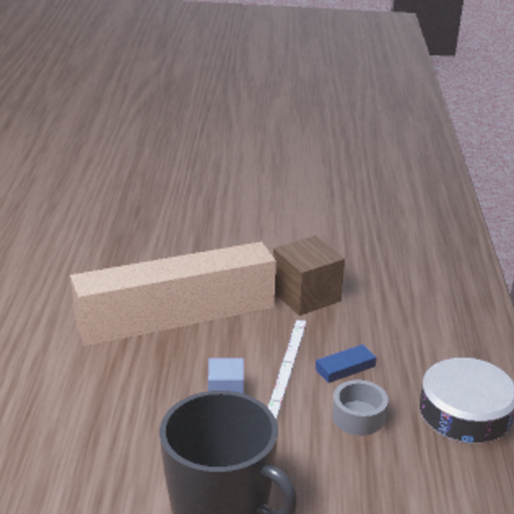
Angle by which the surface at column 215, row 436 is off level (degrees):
86
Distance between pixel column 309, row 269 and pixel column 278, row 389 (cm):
14.3
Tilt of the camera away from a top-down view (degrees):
58
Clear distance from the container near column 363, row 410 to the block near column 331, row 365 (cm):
2.8
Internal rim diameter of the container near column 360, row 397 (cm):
3.9
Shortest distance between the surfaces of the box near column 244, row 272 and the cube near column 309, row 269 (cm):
1.0
